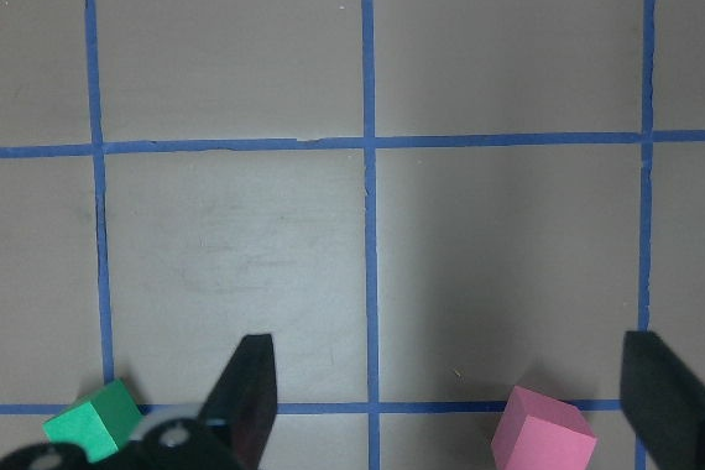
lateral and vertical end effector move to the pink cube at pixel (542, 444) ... 91 mm to the right, then 211 mm down
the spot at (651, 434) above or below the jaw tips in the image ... below
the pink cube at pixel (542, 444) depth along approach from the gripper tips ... 265 mm
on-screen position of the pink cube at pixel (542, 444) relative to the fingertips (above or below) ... below
